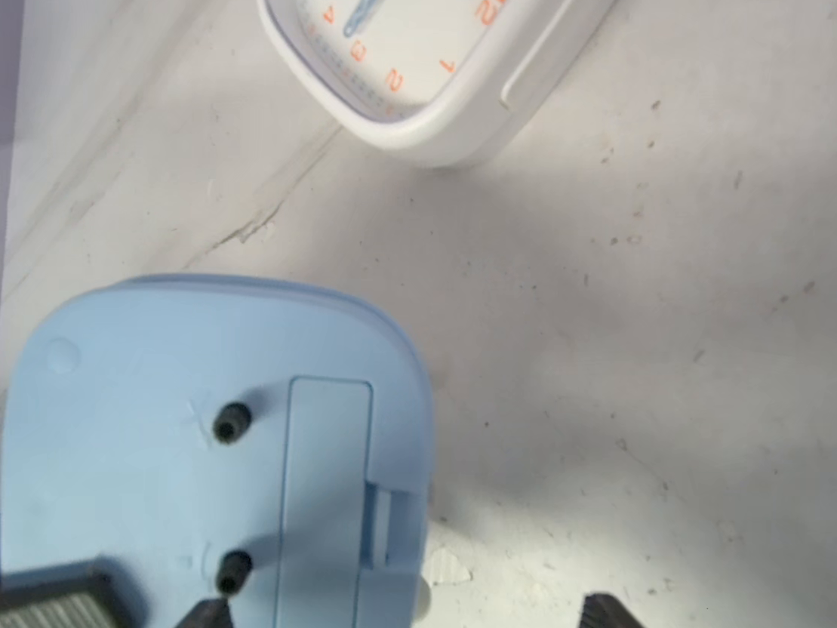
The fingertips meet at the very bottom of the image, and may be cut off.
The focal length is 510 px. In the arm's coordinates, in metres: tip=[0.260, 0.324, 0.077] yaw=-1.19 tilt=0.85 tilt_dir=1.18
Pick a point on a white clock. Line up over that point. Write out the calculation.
White clock: pixel (437, 9)
Spot straight below the gripper: (539, 545)
Error right in the image: about -0.011 m
Error up in the image: about 0.132 m
Image right, in the arm's axes = (cos(yaw), sin(yaw)) = (cos(-1.19), sin(-1.19)) = (0.372, -0.928)
Image up, in the arm's axes = (-sin(yaw), cos(yaw)) = (0.928, 0.372)
Move = error right * image right + error up * image up = -0.011 * (0.372, -0.928) + 0.132 * (0.928, 0.372) = (0.118, 0.059) m
Goal = tip + move = (0.260, 0.324) + (0.118, 0.059) = (0.378, 0.383) m
Length of the move = sqrt(0.118^2 + 0.059^2) = 0.132 m
Lined up to begin with (within 0.02 m)? 0.132 >= 0.02, so no
